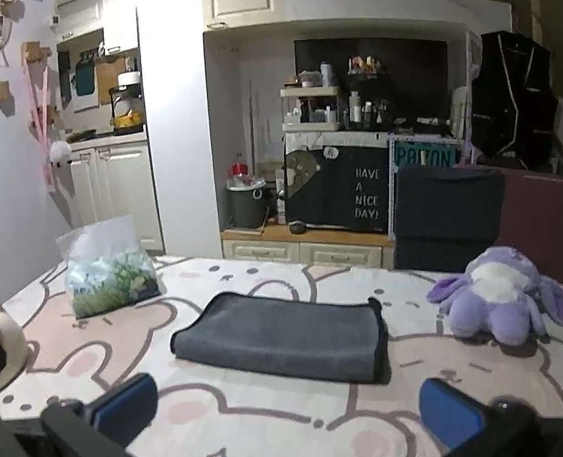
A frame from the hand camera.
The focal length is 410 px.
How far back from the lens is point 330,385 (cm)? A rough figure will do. That's 50 cm.
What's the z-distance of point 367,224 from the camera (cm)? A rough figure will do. Its depth is about 238 cm.
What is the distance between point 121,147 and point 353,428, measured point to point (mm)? ~2554 mm
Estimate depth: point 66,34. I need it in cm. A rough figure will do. About 245 cm from the camera.
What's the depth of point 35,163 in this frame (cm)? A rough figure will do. Looks like 119 cm.
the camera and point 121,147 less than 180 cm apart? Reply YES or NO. NO.
